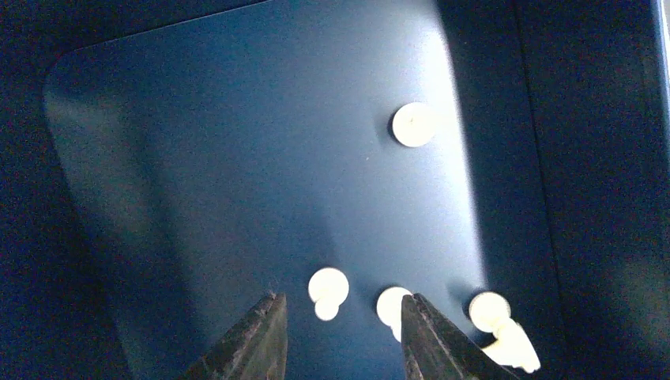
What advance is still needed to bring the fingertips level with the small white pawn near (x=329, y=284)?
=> 0.035 m ahead.
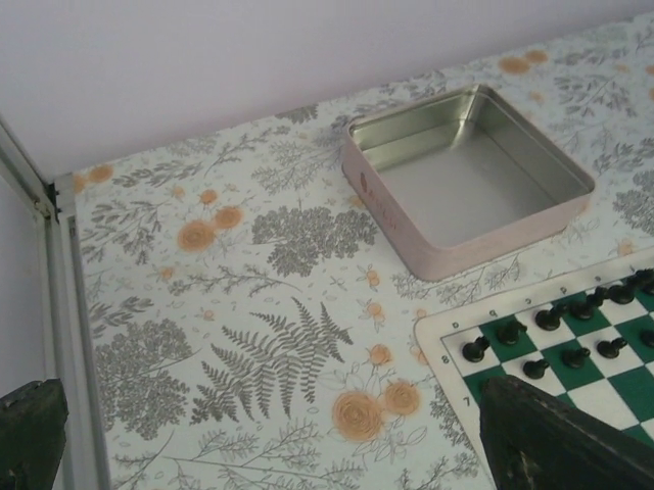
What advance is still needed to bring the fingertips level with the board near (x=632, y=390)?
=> 0.205 m ahead.
